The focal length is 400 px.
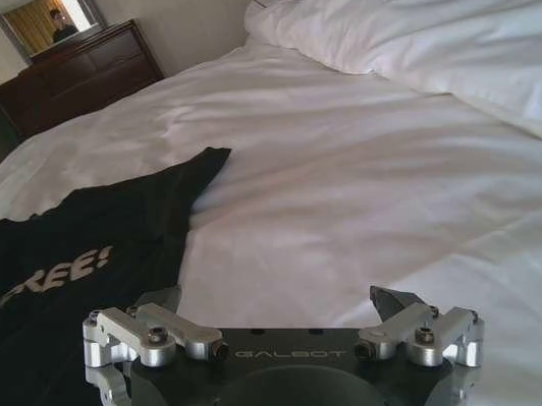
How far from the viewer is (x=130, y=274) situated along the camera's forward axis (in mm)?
434

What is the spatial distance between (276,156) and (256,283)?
0.788ft

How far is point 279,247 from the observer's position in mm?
379

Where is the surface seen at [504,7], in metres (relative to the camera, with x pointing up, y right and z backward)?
(0.202, 0.240, -0.415)

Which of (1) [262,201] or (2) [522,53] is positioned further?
(1) [262,201]

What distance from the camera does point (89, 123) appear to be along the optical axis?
136.1cm

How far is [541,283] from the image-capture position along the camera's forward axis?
0.837ft

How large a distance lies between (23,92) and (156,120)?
2.31 meters

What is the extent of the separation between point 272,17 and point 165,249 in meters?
0.87

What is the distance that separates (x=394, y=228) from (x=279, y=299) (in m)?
0.11

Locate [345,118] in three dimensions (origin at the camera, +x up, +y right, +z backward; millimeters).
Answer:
(118, 104, -559)

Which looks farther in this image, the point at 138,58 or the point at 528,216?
the point at 138,58

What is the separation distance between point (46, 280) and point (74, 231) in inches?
3.72

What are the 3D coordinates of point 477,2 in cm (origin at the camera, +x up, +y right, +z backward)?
(22.8, 23.4, -45.7)

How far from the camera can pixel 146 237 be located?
516mm

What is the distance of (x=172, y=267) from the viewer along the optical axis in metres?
0.42

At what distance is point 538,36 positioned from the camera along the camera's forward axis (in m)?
0.37

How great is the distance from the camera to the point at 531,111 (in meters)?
0.36

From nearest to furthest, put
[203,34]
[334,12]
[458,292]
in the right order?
[458,292], [334,12], [203,34]

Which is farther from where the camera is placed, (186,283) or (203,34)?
(203,34)

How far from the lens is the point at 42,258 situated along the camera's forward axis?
56.6 centimetres

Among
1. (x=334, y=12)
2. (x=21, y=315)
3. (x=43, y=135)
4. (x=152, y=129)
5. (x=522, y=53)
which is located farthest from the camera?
(x=43, y=135)

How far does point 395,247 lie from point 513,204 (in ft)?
0.31
